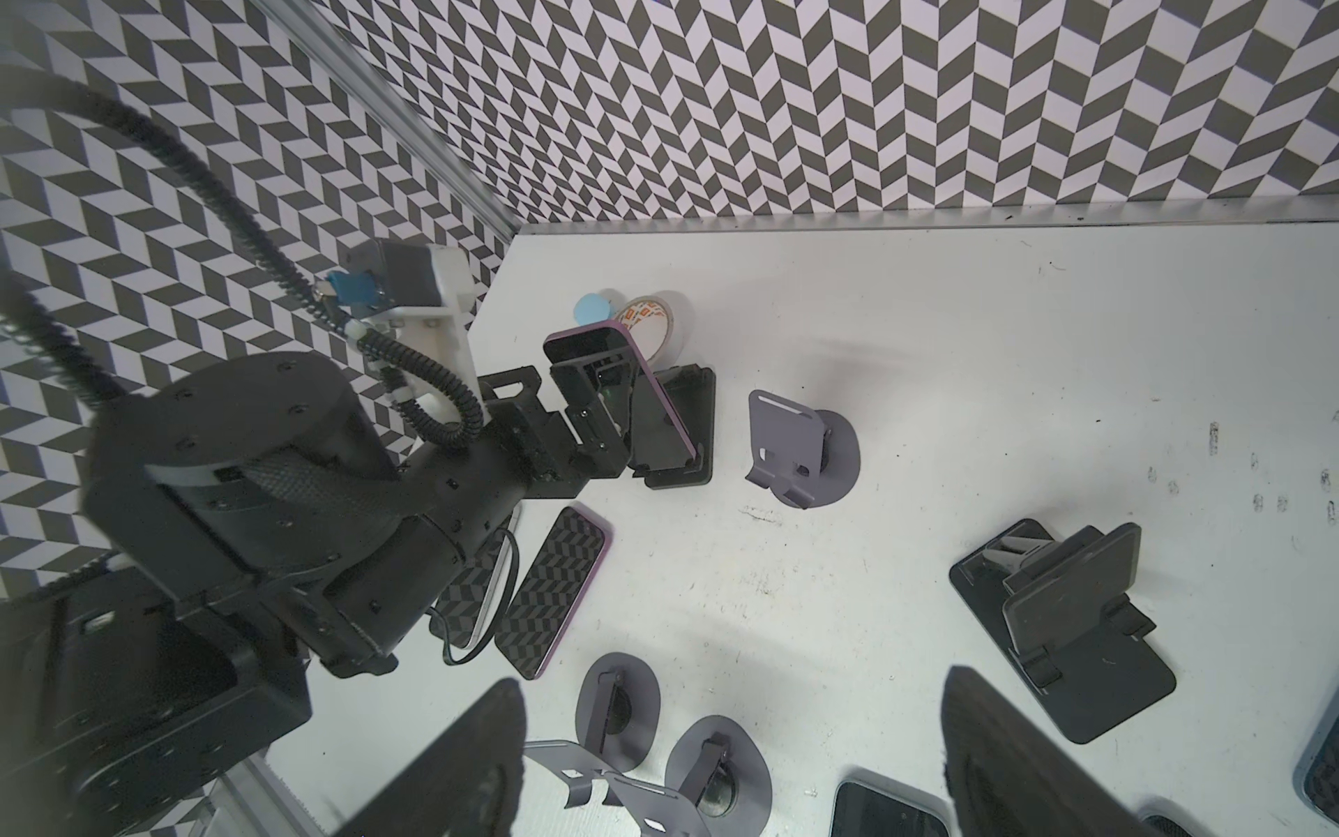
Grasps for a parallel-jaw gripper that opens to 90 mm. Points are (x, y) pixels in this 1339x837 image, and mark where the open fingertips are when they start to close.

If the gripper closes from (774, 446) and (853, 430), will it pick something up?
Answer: No

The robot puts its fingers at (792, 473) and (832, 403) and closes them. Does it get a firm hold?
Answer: Yes

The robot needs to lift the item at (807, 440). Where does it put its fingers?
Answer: [[741, 428], [838, 437]]

